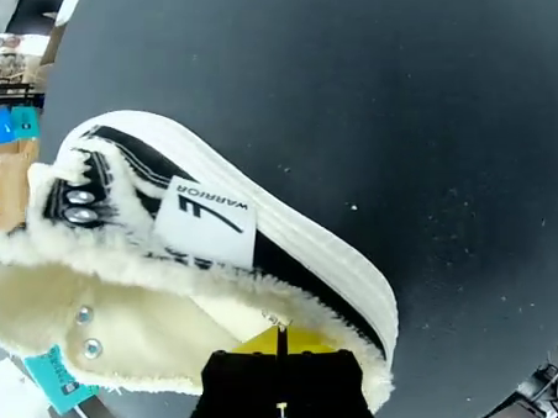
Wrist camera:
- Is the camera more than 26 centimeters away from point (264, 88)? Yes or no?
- no
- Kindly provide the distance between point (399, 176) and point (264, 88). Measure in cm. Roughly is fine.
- About 8 centimeters apart.
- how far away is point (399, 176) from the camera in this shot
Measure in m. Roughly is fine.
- That's 0.10 meters.
